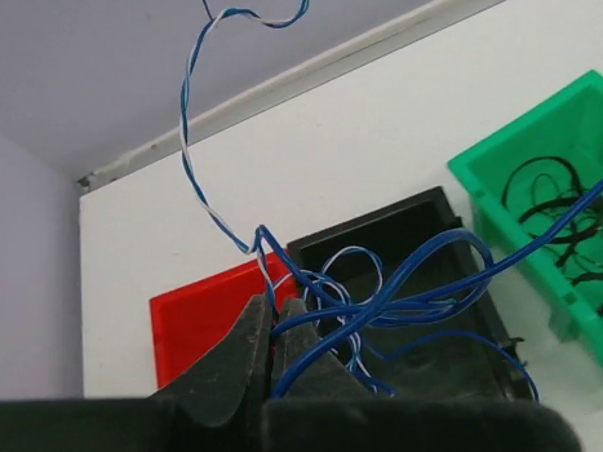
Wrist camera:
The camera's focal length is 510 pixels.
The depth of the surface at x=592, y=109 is 36 cm.
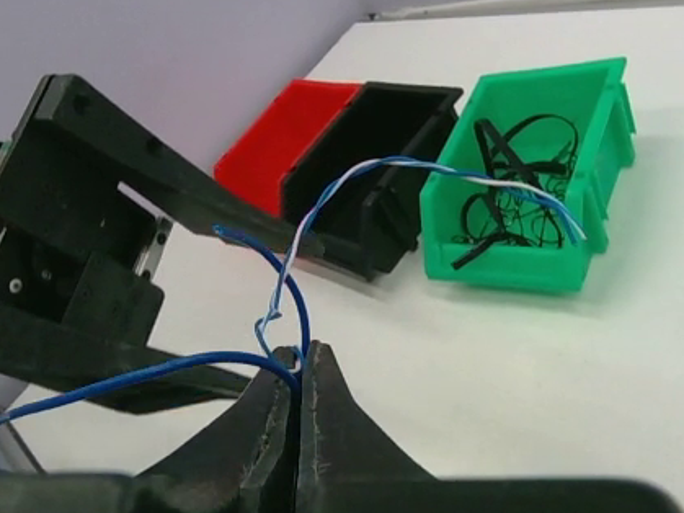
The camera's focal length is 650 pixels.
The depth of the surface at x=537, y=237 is 50 cm.
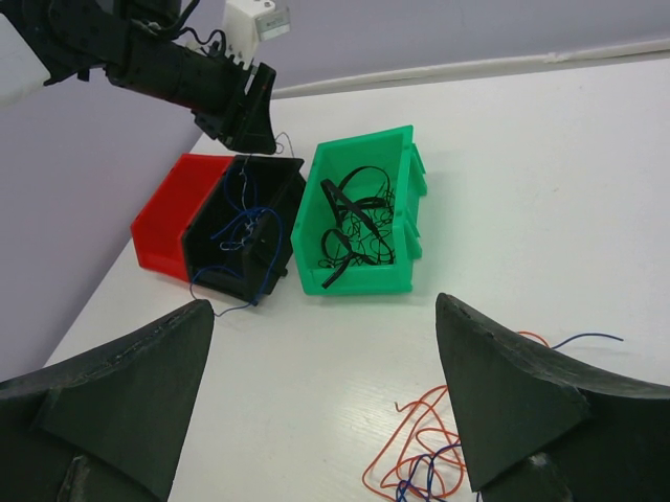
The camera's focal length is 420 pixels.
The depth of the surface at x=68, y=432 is 7 cm.
